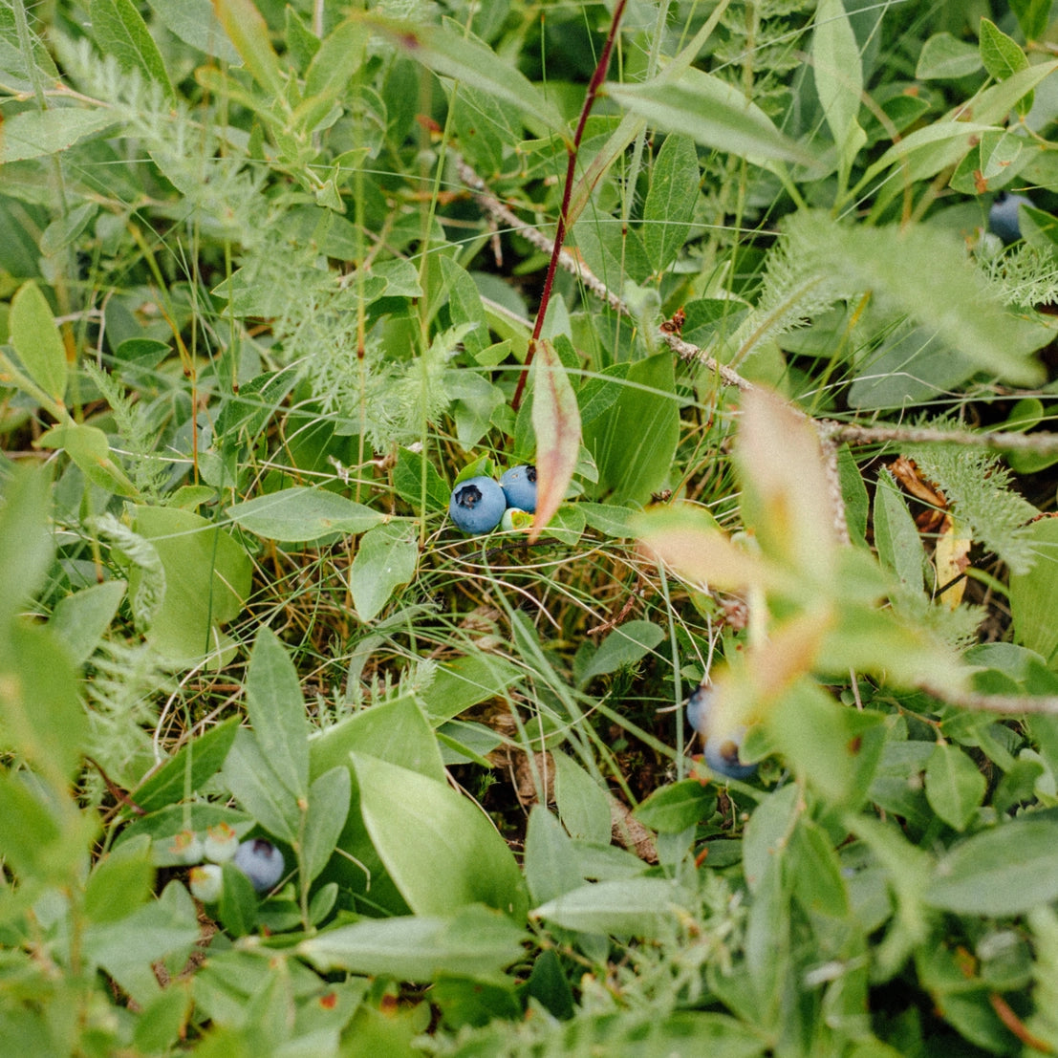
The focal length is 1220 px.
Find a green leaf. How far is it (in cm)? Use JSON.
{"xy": [421, 946], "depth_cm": 18.0}
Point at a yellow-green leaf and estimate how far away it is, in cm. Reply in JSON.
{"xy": [38, 341], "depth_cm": 21.0}
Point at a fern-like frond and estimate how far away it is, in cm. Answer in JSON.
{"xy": [981, 498], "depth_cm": 21.5}
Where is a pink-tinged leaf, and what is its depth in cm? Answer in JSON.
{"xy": [552, 434], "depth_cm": 21.0}
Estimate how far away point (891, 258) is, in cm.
16.9
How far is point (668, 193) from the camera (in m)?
0.257
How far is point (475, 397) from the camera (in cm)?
23.9
